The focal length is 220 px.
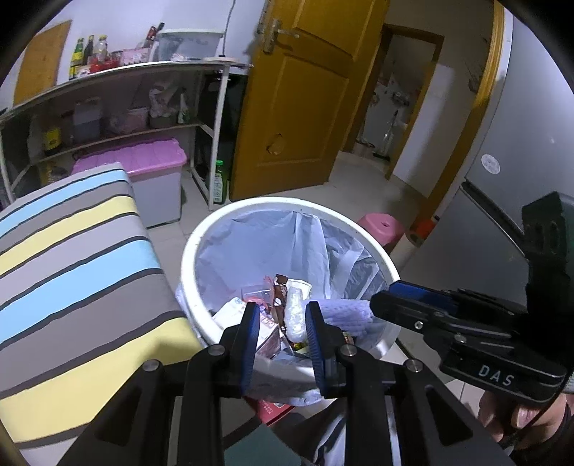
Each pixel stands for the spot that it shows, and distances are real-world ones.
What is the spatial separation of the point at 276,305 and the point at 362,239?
14.9 cm

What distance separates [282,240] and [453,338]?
0.271 meters

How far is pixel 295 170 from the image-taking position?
52.16 inches

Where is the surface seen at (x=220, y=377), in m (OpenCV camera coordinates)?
(-0.023, 0.046, 0.068)

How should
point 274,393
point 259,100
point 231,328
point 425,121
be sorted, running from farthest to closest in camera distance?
point 425,121
point 259,100
point 274,393
point 231,328

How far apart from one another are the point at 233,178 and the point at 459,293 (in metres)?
1.112

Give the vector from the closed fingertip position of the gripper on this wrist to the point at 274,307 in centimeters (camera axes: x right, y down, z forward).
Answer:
(-1.3, 4.1, 15.7)

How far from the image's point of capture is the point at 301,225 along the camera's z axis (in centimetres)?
32.2

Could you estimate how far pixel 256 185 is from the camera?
120.0 centimetres

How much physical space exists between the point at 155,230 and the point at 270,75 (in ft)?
2.890

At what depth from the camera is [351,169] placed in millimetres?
2139

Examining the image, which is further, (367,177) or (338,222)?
(367,177)

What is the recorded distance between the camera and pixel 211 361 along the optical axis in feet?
0.231

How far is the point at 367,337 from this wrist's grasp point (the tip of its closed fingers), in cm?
13.4

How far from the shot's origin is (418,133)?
179.5 centimetres

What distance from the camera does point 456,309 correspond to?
0.124 m

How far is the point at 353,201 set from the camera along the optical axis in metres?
1.575

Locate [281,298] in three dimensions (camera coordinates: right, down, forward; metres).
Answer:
(-0.004, 0.065, 0.294)

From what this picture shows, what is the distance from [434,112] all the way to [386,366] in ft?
8.484

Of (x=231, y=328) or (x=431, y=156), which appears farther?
(x=431, y=156)

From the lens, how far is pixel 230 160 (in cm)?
109.2

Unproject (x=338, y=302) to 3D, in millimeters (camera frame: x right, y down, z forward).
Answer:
(65, 62, 256)

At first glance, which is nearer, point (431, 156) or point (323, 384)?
point (323, 384)

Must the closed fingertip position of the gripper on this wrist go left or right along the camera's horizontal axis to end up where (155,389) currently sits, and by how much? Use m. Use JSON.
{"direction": "left", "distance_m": 0.043}

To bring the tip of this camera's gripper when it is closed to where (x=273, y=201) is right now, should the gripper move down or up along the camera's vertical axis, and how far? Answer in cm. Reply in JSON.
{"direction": "up", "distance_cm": 10.3}

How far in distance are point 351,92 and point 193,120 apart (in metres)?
0.989

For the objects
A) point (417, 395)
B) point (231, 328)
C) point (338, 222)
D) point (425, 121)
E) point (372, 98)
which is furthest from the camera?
point (372, 98)
